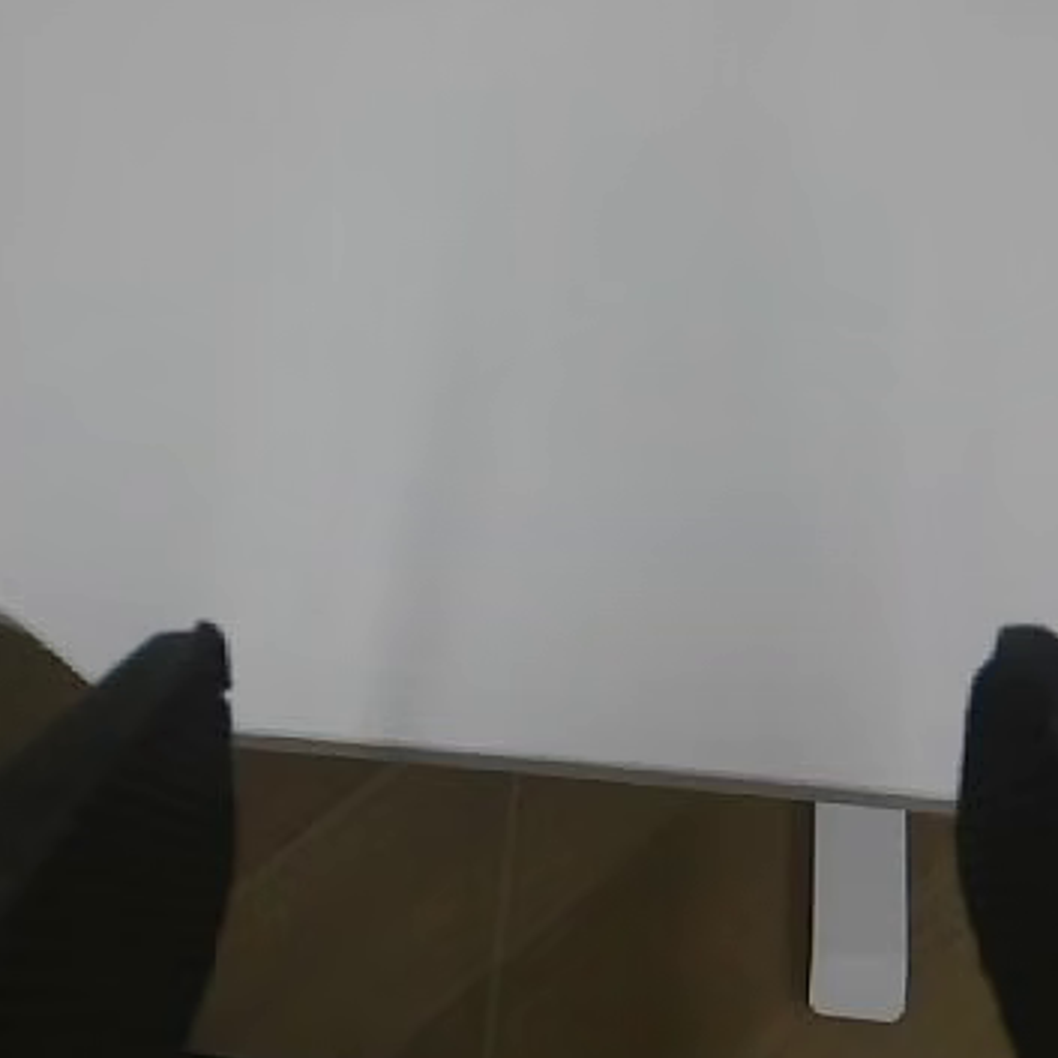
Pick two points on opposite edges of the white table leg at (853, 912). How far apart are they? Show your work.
Physical size ≈ 7.0 cm
Opposite edges: (810, 912), (909, 912)
Size in the image = 909 − 810 = 99 px
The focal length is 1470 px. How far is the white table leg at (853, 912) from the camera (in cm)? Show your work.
Distance = focal length × physical size ÷ size in the image = 1470 × 7.0 ÷ 99 = 103.9 cm
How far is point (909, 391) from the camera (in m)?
0.361
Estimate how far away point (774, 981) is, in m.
1.038
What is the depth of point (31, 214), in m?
0.374
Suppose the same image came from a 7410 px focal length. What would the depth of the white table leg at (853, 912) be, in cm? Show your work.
Distance = focal length × physical size ÷ size in the image = 7410 × 7.0 ÷ 99 = 523.9 cm
